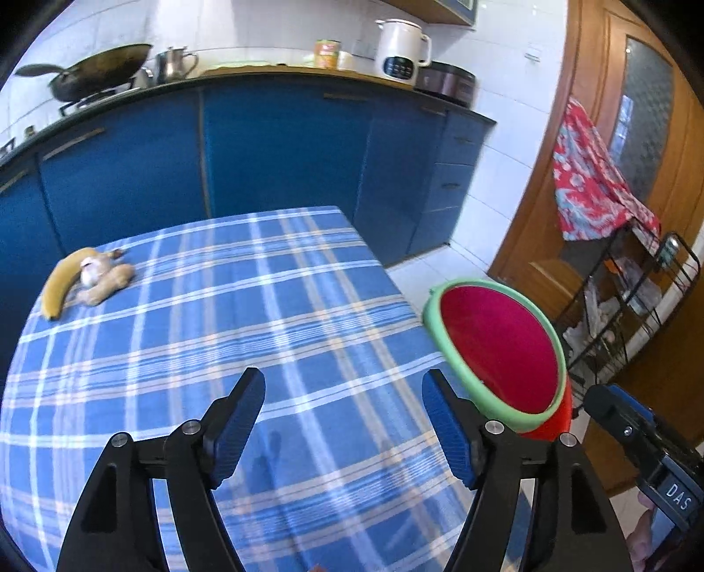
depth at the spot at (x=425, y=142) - 83.6 centimetres
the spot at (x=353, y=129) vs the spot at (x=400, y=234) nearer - the spot at (x=353, y=129)
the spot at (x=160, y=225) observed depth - 49.4 centimetres
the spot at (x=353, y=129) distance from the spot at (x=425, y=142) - 34.6 centimetres
